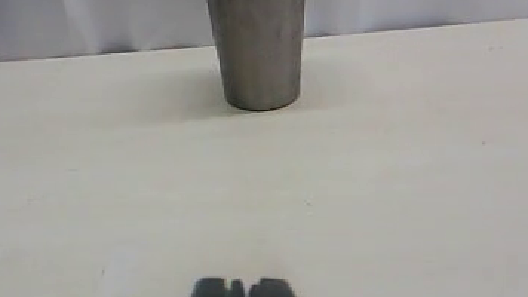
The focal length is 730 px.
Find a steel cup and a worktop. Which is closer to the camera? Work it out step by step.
Steel cup: at (258, 14), depth ≈ 52.6 cm
Worktop: at (522, 220), depth ≈ 43.1 cm
Depths: 43.1 < 52.6
Closer: worktop
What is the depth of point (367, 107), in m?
0.57
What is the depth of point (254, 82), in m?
0.56
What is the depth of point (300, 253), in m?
0.42
